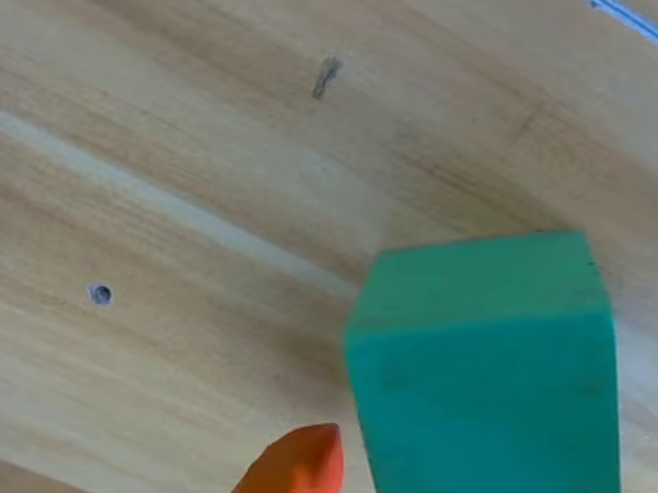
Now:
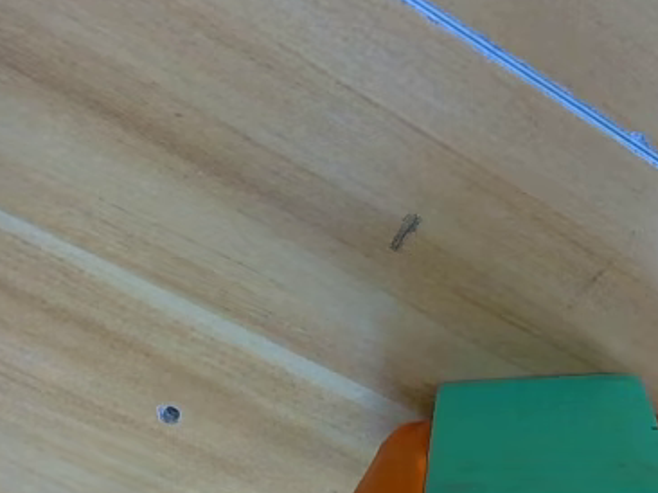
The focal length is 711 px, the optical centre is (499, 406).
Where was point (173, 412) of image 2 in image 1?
[104, 292]
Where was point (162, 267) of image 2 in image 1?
[80, 126]
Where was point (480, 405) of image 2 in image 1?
[411, 262]
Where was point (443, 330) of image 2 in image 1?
[373, 189]
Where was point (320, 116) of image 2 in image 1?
out of view
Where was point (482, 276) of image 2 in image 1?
[409, 126]
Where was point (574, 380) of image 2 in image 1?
[511, 239]
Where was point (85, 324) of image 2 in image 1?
[6, 194]
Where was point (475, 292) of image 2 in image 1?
[403, 144]
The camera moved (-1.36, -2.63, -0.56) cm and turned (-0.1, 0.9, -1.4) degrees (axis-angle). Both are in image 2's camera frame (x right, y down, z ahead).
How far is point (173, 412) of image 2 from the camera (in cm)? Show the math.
Same point in image 1: (104, 292)
Lens distortion: small
With the camera's turn undone = (104, 292) rotated by (0.1, -0.9, 1.4) degrees = (92, 280)
Parallax in y = 280 − 412 = -132 px
Pixels from centre = 280 − 406 = -126 px
Depth = (focal length × move down − pixels from centre × move ahead) ÷ parallax = (711 × (-2.63) − (-126) × (-0.56)) ÷ (-132) = (-1869.93 − 70.56) ÷ (-132) = -1940.49 ÷ (-132) = 14.7 cm
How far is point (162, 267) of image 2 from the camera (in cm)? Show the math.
Same point in image 1: (80, 126)
Lens distortion: too large to triangulate
Depth ≈ 12.9 cm
